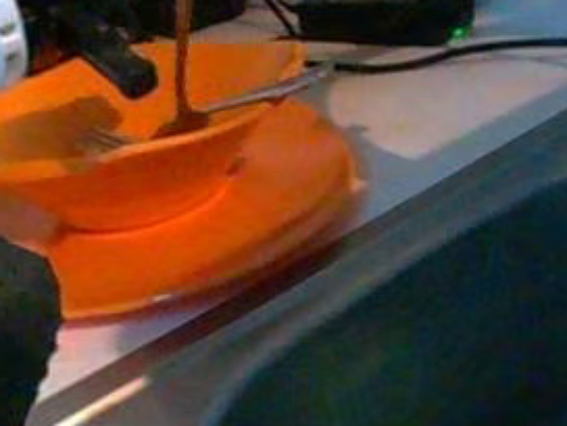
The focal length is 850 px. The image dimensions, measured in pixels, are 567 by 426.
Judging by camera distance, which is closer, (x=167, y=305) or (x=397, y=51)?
(x=167, y=305)

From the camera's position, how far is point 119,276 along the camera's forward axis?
37.0 centimetres

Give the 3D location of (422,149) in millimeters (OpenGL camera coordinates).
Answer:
(73, 34, -446)

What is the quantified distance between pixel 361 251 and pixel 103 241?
12.9 cm

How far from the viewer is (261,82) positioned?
434 mm

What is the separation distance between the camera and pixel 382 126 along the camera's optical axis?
48.3 centimetres

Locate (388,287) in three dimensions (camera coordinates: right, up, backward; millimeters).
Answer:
(44, -31, -351)

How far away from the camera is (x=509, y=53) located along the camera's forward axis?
1.797 ft

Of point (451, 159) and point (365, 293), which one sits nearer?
point (365, 293)

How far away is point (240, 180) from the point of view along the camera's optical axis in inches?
17.07

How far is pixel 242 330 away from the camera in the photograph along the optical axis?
325 millimetres

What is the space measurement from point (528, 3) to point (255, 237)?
0.300 meters

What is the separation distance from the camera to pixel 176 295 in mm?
331

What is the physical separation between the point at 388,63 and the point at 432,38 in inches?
2.03

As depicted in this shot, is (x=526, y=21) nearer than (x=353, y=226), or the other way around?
(x=353, y=226)

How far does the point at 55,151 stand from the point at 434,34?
0.290m

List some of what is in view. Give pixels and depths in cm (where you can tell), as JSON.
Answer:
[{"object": "orange bowl", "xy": [109, 157], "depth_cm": 35.0}, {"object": "spoon", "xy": [178, 42]}]

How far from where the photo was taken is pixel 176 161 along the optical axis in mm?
370
